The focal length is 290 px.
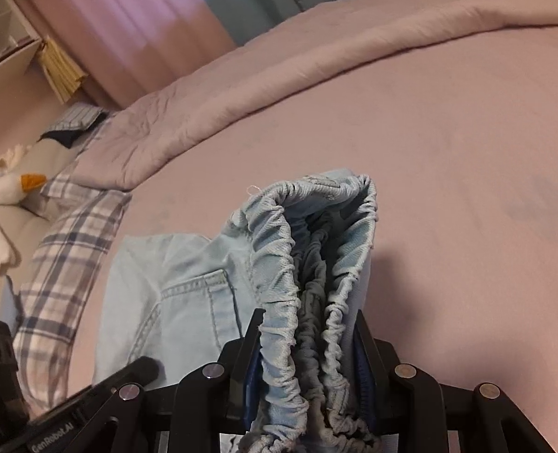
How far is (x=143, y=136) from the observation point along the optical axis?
992mm

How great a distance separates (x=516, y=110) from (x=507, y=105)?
17 mm

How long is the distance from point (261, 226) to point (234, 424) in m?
0.065

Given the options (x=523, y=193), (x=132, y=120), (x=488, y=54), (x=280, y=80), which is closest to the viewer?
(x=523, y=193)

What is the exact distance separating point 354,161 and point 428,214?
133mm

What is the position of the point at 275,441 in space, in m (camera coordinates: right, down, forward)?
(-0.003, 0.068, 0.073)

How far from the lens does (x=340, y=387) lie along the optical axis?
0.285 ft

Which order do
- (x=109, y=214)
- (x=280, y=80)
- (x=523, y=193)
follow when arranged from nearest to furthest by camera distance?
(x=523, y=193) < (x=280, y=80) < (x=109, y=214)

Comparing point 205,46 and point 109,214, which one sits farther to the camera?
point 205,46

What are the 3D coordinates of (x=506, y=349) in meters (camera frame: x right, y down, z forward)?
(0.149, 0.080, 0.132)

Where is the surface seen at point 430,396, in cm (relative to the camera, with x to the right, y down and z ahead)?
(3.9, 4.5, 5.8)

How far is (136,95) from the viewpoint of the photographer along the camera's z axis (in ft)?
4.482

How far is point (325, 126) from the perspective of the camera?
1.424ft

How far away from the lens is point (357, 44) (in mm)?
484

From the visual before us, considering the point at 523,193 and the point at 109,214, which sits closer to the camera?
the point at 523,193

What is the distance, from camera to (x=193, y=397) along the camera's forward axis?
0.212 feet

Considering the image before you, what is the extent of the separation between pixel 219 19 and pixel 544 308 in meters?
1.504

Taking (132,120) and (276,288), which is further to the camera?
(132,120)

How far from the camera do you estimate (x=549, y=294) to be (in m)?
0.130

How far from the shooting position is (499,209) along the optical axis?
19.3cm

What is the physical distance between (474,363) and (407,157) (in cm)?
22.9

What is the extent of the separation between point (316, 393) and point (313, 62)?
604 mm

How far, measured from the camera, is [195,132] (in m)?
0.715
